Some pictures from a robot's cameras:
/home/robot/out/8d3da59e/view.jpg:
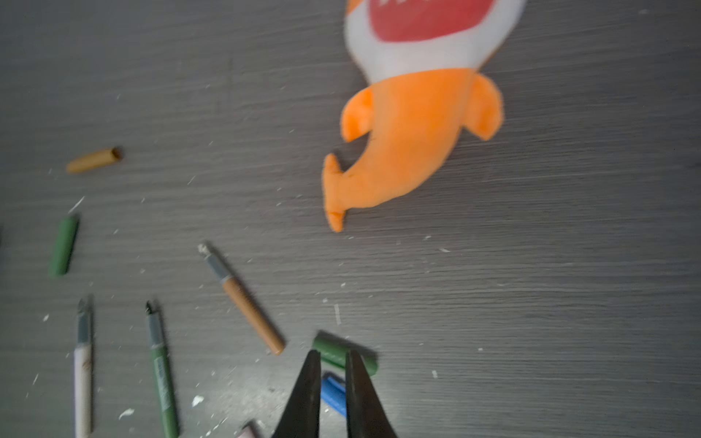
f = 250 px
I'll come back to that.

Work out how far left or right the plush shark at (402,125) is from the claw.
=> right: 5.2 centimeters
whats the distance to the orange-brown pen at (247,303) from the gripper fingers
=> 15.8 centimeters
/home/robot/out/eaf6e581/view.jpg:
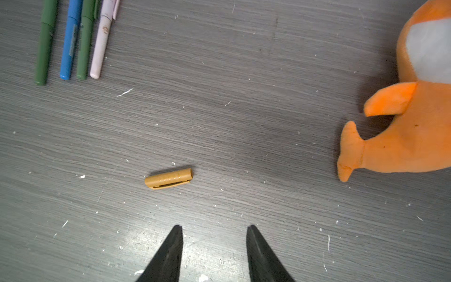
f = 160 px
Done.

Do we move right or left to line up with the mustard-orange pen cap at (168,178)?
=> left
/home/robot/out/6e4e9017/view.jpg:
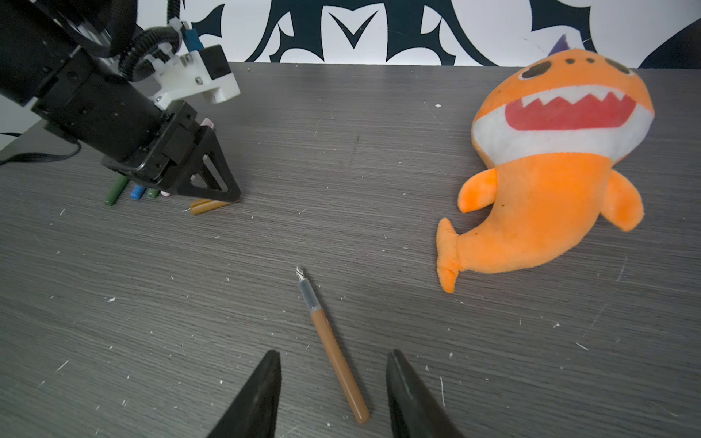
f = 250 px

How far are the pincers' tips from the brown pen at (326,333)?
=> 11.2 centimeters
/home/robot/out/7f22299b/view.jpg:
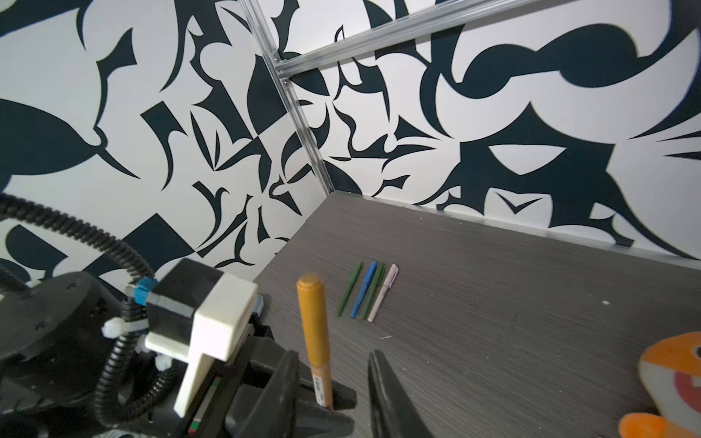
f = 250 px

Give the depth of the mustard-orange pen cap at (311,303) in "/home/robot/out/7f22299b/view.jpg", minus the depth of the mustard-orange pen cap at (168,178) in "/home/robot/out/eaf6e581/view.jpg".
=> -8.1 centimeters
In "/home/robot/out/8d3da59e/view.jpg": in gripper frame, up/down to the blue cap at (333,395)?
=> down: 12.8 centimeters
